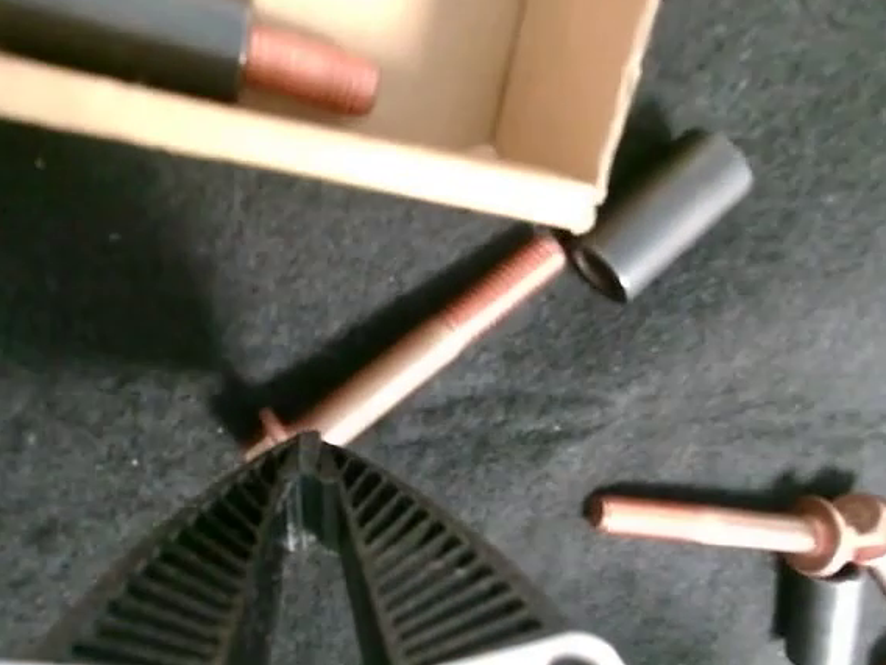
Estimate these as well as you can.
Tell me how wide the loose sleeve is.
It measures about 0.016 m.
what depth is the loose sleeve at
0.130 m, roughly.
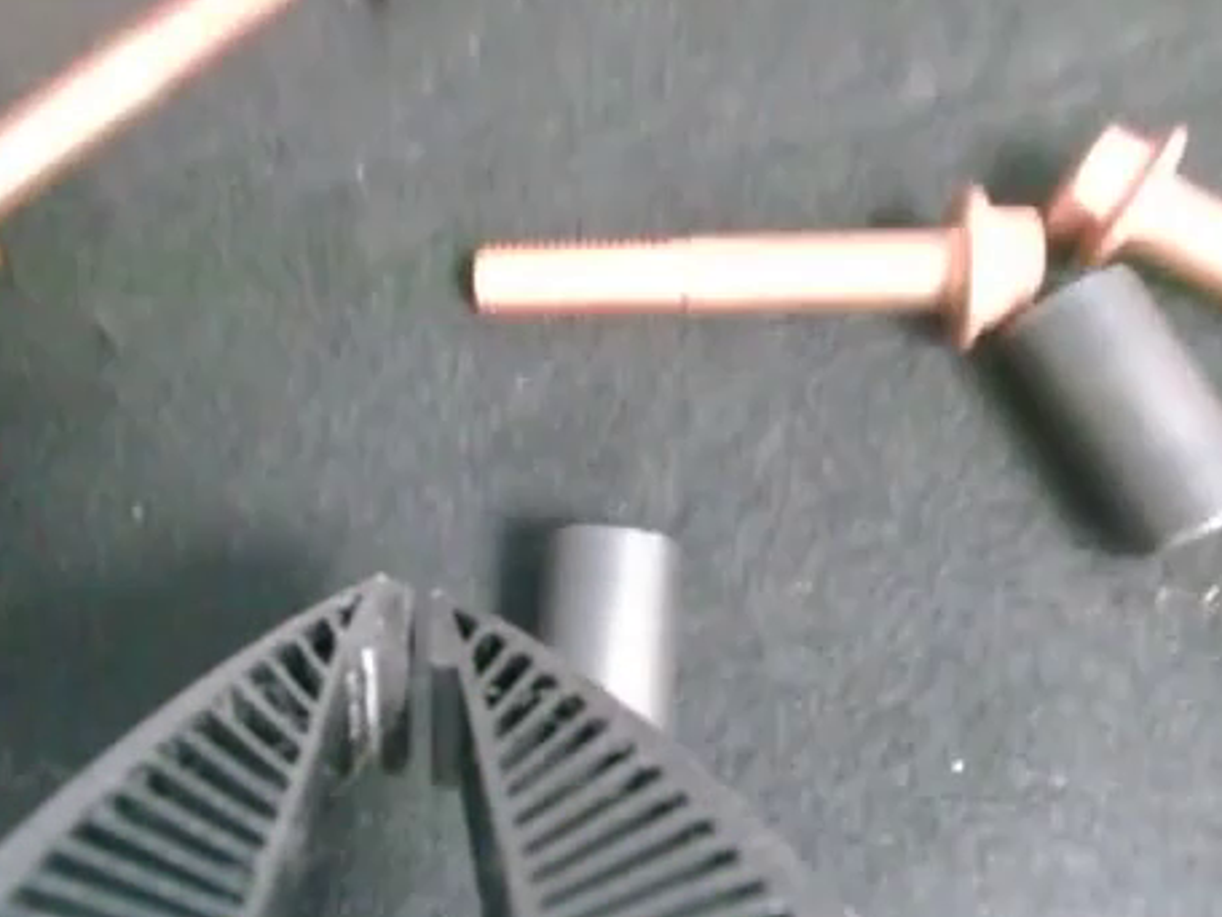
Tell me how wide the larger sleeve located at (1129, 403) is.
It measures about 0.022 m.
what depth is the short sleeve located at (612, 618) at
0.151 m, roughly.
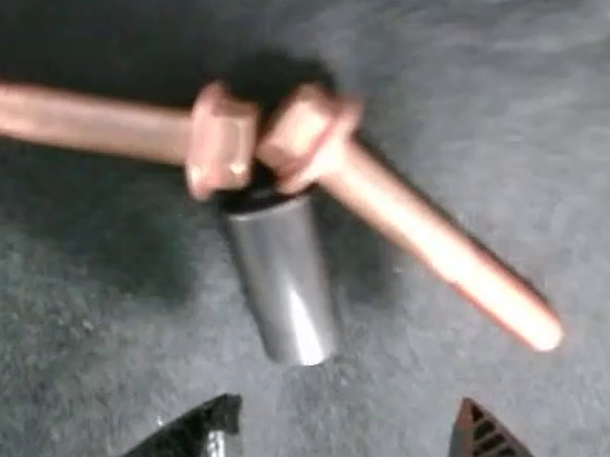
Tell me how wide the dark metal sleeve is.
It measures about 0.018 m.
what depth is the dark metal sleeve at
0.131 m, roughly.
